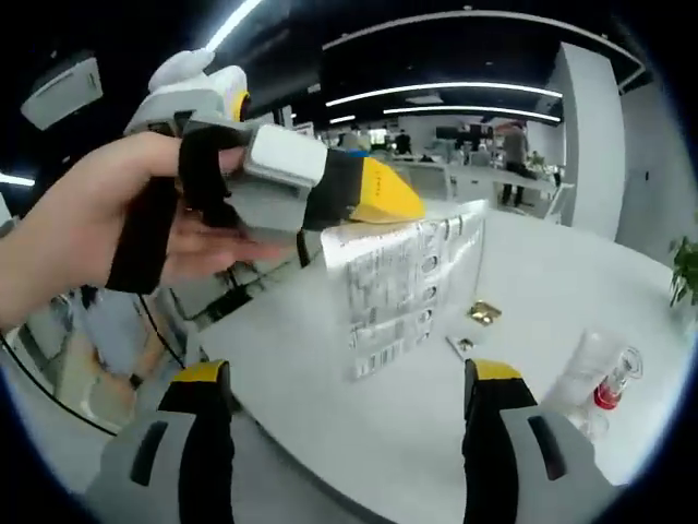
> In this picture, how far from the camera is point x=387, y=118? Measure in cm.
450.2cm
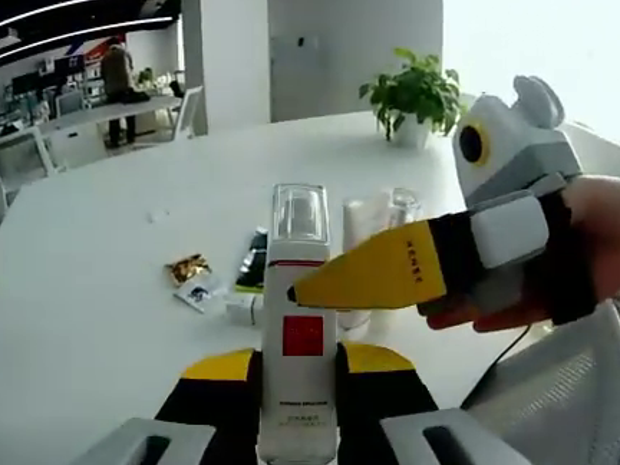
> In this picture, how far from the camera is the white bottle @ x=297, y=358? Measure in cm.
10.2cm
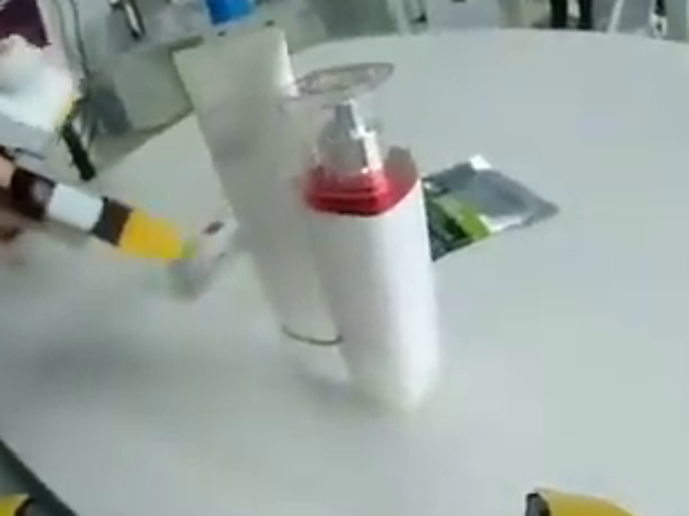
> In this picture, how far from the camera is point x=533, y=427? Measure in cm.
21.5cm
